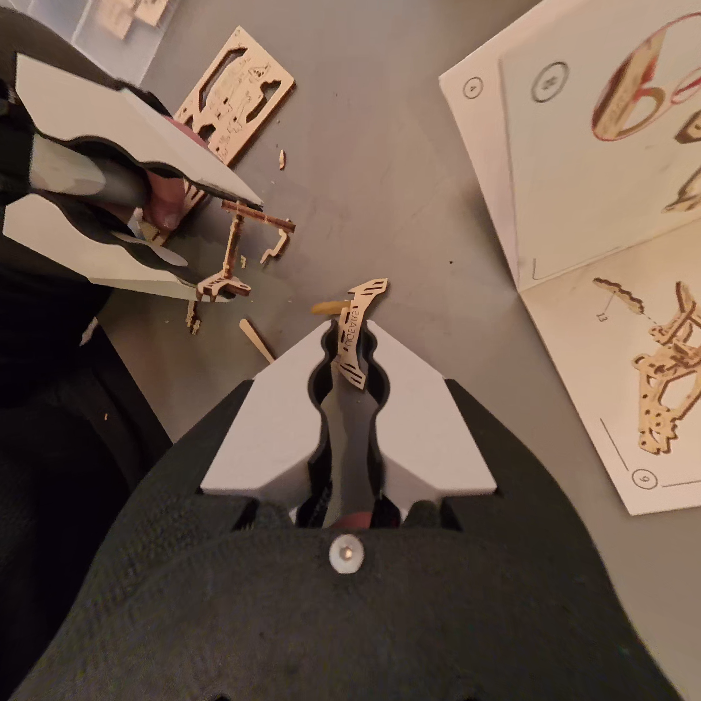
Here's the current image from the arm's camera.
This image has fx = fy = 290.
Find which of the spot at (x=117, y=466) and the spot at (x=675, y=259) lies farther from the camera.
spot at (x=117, y=466)

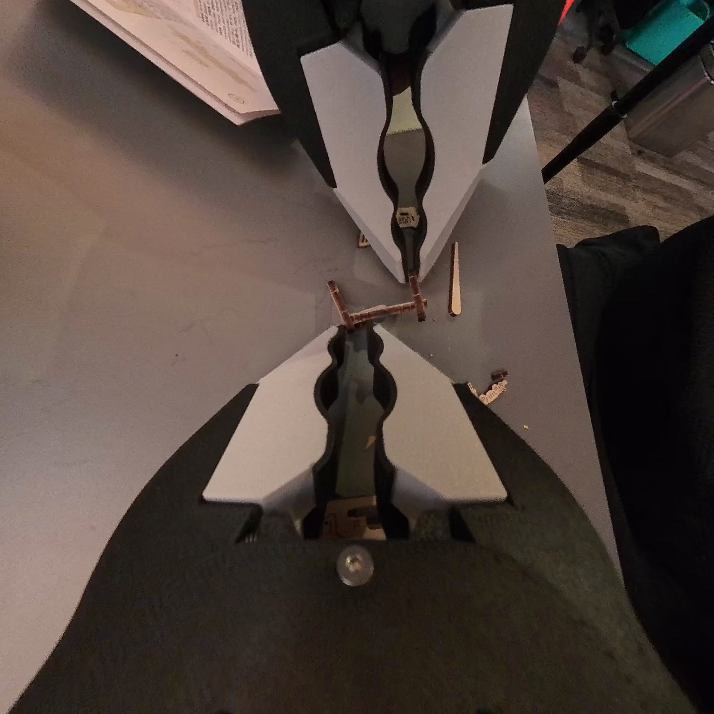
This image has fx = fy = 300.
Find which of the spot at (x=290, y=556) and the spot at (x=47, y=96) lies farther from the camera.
spot at (x=47, y=96)

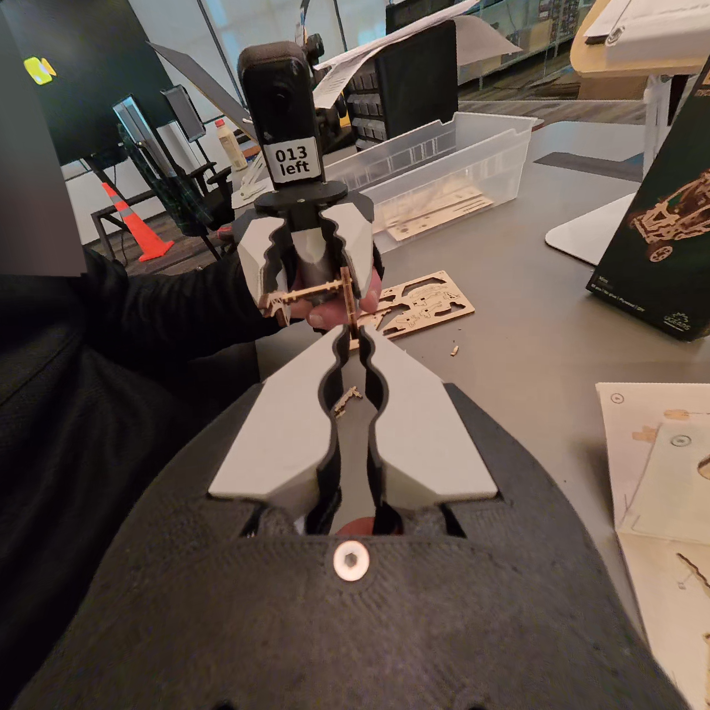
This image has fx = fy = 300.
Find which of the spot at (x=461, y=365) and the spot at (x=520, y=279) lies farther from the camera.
spot at (x=520, y=279)

